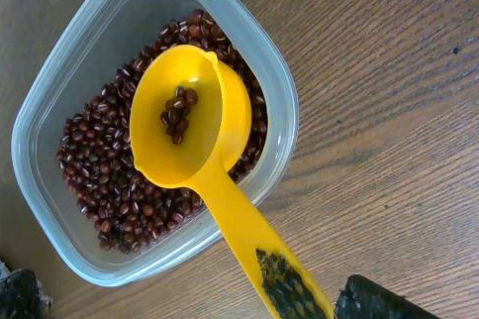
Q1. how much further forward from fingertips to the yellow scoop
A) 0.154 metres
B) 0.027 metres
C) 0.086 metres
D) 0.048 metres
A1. C

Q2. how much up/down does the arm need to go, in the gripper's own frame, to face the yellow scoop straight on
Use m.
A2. Up: 0.005 metres.

